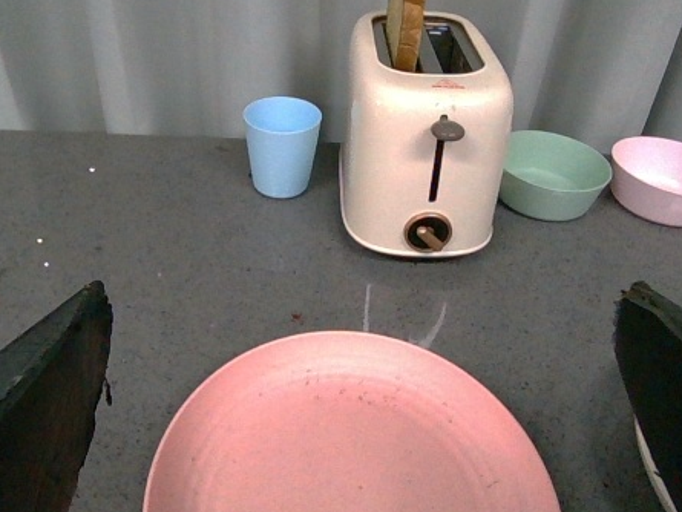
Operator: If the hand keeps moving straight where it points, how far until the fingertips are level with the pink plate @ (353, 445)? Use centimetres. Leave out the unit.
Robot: 18
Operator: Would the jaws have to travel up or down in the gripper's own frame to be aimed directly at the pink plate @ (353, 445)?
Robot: down
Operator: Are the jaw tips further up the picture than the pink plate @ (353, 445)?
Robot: yes
